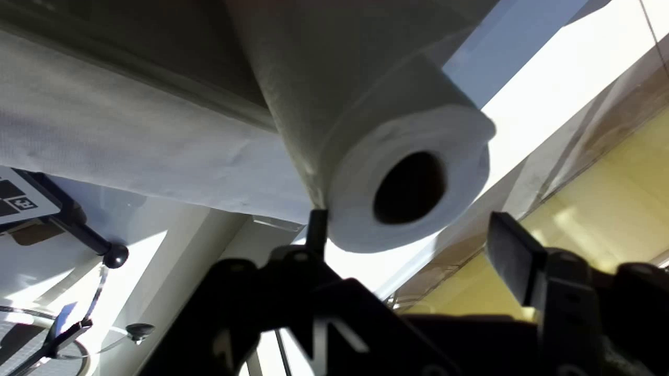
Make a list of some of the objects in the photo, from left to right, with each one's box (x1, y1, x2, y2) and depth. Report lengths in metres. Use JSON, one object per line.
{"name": "black and white device", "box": [0, 166, 129, 269], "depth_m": 0.320}
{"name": "black suction cup", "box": [125, 323, 155, 345], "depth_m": 0.487}
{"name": "white paper towel roll", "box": [227, 0, 494, 252], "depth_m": 0.151}

